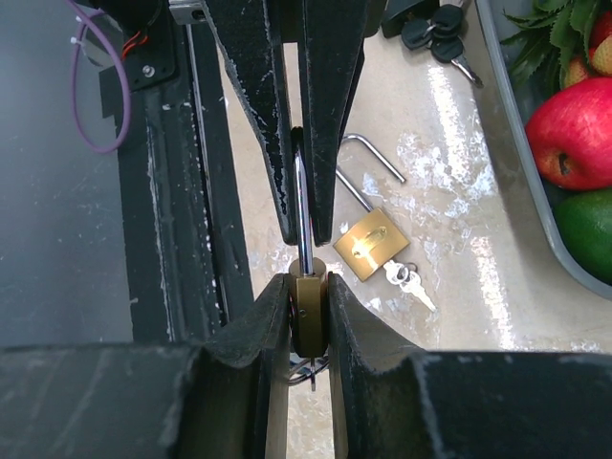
How much distance separates the camera from the surface at (469,97) (centimetres)? -> 34.5
How much distance separates the camera from the surface at (559,65) (centimetres)? -> 28.8
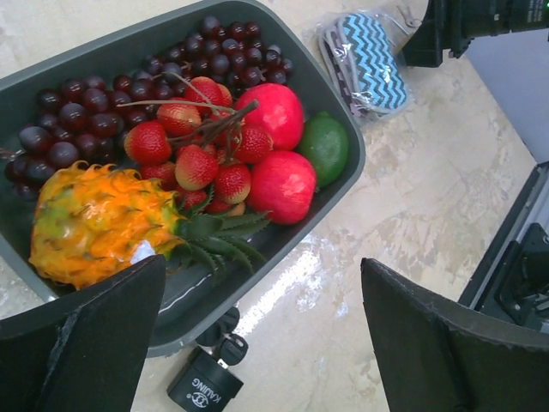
How much distance separates the camera from the surface at (54,317) (centimetres)? -> 8.0
How much distance separates the camera from the surface at (117,353) (centimetres)? -> 10.3
